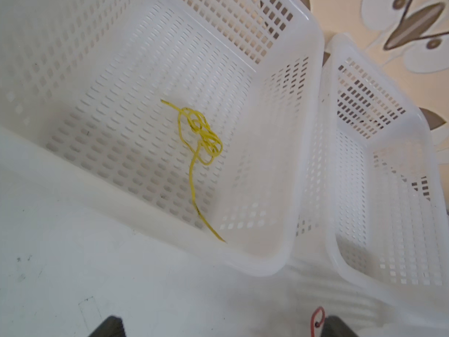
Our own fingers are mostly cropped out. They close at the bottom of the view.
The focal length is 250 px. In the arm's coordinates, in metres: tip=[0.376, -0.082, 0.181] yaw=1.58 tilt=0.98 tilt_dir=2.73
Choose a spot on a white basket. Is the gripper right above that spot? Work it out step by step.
White basket: pixel (47, 61)
Where the gripper would land: (126, 315)
Offset right in the picture: about -0.101 m
Offset up in the picture: about 0.186 m
Picture right, in the arm's axes = (cos(yaw), sin(yaw)) = (cos(1.58), sin(1.58)) = (-0.009, 1.000)
Picture up, in the arm's axes = (-sin(yaw), cos(yaw)) = (-1.000, -0.009)
Move = offset right * picture right + offset up * picture up = -0.101 * (-0.009, 1.000) + 0.186 * (-1.000, -0.009) = (-0.185, -0.103) m
Target = tip + move = (0.376, -0.082) + (-0.185, -0.103) = (0.191, -0.185) m
Distance to move = sqrt((-0.185)^2 + (-0.103)^2) = 0.212 m
Lined up (within 0.02 m)? 0.212 >= 0.02, so no
